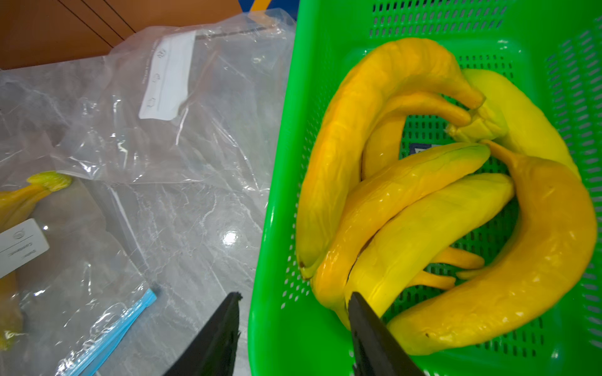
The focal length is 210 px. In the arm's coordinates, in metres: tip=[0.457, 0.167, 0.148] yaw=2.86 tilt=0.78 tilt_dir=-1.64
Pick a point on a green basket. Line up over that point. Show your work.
Green basket: at (270, 228)
Going straight down, the gripper lands at: (315, 282)
Error right in the image ≈ -0.024 m
Error up in the image ≈ 0.035 m
Image right, in the arm's axes = (cos(yaw), sin(yaw)) = (cos(2.86), sin(2.86)) = (-0.961, 0.278)
Image up, in the arm's axes = (-sin(yaw), cos(yaw)) = (-0.278, -0.961)
Move = error right · image right + error up · image up = -0.024 · (-0.961, 0.278) + 0.035 · (-0.278, -0.961) = (0.013, -0.040) m
New position = tip + move = (0.457, 0.167) + (0.013, -0.040) = (0.470, 0.127) m
Distance to move = √(0.013² + (-0.040)²) = 0.042 m
Lined up before the move (within 0.02 m)? 0.042 ≥ 0.02, so no
